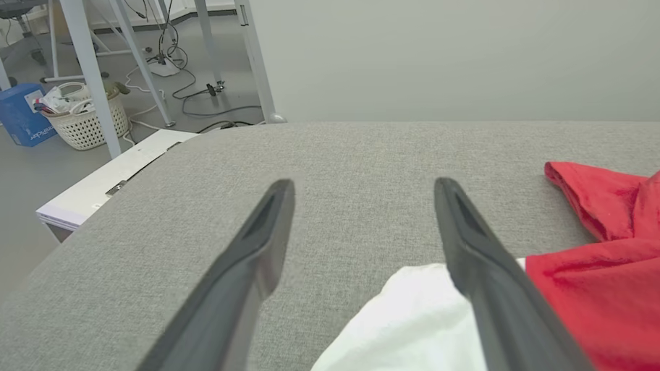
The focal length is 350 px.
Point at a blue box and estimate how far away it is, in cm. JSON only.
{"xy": [27, 124], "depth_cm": 125.0}
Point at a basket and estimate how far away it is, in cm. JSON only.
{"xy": [78, 129], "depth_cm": 117.6}
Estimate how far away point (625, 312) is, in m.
0.176
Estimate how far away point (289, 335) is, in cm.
20.2
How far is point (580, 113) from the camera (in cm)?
57.9
